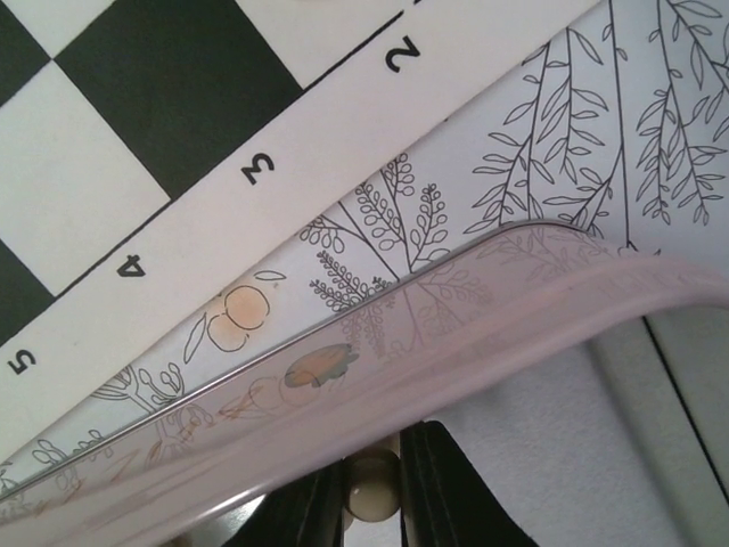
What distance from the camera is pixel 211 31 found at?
0.10 m

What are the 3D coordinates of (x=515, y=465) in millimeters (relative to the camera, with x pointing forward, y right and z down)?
(117, 36, 46)

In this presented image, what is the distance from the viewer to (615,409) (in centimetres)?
11.3

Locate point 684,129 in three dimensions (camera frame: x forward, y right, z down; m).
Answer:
(0.100, 0.066, -0.030)

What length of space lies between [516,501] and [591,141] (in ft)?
0.28

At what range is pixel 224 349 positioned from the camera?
11.5cm

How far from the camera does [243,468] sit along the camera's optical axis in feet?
0.22

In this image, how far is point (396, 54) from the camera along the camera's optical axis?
0.10 meters

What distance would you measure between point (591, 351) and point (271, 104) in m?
0.09

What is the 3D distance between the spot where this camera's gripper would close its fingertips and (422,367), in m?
0.04

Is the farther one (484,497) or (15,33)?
(15,33)

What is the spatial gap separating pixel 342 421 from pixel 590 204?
0.07 meters

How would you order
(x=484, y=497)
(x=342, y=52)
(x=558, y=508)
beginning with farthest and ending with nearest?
(x=558, y=508) → (x=342, y=52) → (x=484, y=497)

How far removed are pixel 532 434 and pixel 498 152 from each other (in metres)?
0.07

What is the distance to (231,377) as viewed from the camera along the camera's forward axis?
4.52 inches

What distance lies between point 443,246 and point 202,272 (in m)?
0.05

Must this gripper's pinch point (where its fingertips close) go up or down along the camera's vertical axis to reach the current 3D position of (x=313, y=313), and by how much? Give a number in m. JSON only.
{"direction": "up", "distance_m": 0.025}

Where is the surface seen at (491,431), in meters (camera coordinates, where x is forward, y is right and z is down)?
(0.115, 0.030, 0.037)

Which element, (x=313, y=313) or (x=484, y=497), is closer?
(x=484, y=497)

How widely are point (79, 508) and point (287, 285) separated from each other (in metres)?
0.06

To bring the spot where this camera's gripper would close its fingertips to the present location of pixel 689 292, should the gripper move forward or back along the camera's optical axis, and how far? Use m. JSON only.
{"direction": "back", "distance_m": 0.040}

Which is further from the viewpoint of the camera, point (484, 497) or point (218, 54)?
point (218, 54)

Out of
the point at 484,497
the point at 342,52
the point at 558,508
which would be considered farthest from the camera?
the point at 558,508

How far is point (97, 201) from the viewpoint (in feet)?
0.35

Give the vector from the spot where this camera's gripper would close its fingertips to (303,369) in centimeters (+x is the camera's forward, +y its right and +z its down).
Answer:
(0.6, -1.6, -1.5)

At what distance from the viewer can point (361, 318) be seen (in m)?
0.10

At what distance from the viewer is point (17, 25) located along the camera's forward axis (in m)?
0.10
